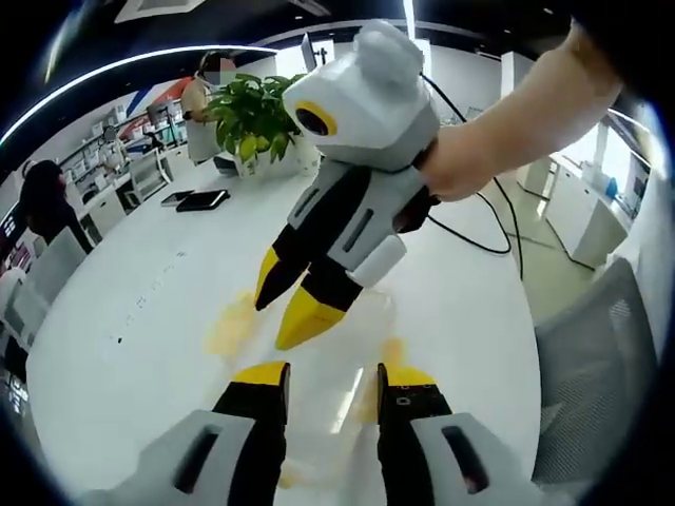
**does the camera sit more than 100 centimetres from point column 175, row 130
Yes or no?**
Yes.

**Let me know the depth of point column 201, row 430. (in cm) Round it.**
Depth: 4 centimetres.

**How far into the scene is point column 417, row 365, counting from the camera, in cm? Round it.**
Maybe 20 centimetres.

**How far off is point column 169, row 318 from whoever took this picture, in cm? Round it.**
Estimated at 25 centimetres.

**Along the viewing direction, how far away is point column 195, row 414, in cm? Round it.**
5 centimetres from the camera.

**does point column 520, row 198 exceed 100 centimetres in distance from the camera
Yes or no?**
Yes.

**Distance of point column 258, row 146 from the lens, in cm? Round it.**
44 centimetres from the camera.

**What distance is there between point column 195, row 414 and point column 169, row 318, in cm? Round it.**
I get 29 centimetres.

